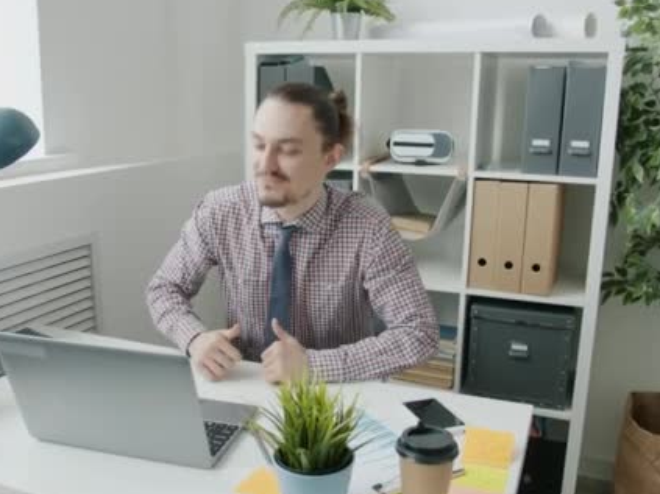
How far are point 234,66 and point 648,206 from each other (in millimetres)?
1637

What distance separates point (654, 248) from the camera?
2.47m

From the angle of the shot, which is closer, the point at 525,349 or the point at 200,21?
the point at 525,349

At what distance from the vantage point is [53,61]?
2.10 meters

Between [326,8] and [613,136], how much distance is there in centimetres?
100

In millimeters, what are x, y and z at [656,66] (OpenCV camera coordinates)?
(986, -549, 2282)

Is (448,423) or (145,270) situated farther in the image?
(145,270)

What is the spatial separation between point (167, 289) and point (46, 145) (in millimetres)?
681

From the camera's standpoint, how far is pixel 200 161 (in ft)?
8.72

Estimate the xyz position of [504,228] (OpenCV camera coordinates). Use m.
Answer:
(0.53, -0.06, 2.25)

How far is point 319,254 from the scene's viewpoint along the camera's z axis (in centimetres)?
177

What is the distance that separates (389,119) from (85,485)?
72.5 inches

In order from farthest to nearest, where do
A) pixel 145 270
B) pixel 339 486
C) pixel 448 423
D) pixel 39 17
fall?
pixel 145 270 → pixel 39 17 → pixel 448 423 → pixel 339 486

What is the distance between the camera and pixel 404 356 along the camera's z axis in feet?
5.12

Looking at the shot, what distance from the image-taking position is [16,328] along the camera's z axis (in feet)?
6.09

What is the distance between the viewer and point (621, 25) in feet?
7.93

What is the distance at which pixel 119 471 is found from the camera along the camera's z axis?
1.14 metres

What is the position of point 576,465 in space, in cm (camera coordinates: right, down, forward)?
(76, 68, 232)

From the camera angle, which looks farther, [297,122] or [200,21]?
[200,21]

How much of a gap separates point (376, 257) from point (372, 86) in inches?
34.0

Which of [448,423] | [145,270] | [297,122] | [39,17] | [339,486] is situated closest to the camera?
[339,486]

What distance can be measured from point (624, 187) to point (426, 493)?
5.29 feet

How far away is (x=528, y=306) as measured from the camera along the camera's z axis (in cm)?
234
